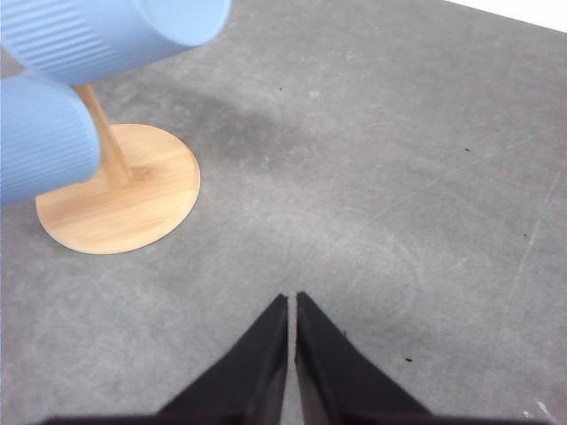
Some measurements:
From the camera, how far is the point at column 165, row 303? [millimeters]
337 millimeters
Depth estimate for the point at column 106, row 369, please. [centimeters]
30.7 centimeters
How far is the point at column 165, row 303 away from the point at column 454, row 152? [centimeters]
33.9 centimeters
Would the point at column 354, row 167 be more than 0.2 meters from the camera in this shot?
yes
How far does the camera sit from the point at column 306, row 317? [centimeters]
10.7 centimeters
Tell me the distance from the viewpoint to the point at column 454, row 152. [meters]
0.448 meters
